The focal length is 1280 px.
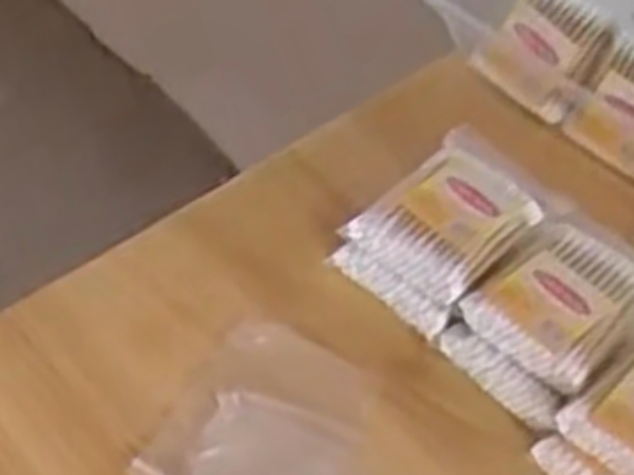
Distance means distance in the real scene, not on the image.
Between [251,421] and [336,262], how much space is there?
0.310 ft

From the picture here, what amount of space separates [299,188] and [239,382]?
12.1 centimetres

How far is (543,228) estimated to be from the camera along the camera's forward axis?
588mm

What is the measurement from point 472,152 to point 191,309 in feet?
0.52

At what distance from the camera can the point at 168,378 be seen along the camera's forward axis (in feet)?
1.74

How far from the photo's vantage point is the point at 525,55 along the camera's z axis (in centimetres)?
66.2

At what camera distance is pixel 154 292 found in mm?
559

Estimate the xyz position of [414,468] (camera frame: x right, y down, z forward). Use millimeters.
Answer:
(38, 93, 524)

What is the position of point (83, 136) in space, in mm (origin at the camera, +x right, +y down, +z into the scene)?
(-242, -105, 1313)

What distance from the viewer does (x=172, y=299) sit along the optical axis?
55.8 centimetres

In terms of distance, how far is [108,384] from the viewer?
526mm

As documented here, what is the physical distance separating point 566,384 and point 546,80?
0.602 feet

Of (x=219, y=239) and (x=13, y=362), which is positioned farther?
(x=219, y=239)

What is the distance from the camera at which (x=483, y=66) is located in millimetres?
681

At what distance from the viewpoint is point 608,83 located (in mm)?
640

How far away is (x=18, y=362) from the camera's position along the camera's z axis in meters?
0.53

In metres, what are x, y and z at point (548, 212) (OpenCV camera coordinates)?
(0.103, -0.011, 0.595)

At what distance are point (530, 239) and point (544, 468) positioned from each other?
4.06 inches

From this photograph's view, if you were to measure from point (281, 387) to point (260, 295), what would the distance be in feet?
0.16
